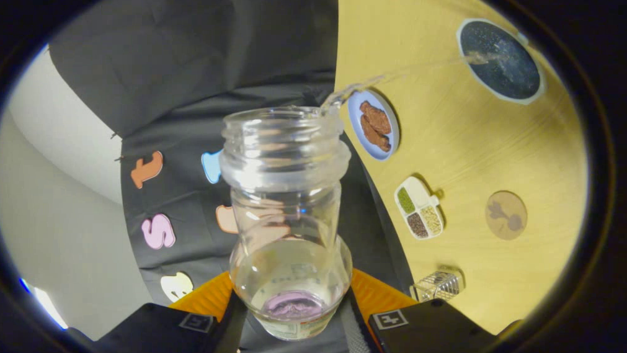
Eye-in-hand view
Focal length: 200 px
> Please report the distance between the lens and the point at (x=239, y=93). (in millimeters) Format: JSON
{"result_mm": 925}
> Is the point at (x=131, y=128) nearer the camera than the point at (x=425, y=158), or is it the reverse? Format: JSON
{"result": "point at (x=425, y=158)"}
> Which is more close to camera, the point at (x=367, y=47) or the point at (x=228, y=104)? Format: JSON
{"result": "point at (x=367, y=47)"}
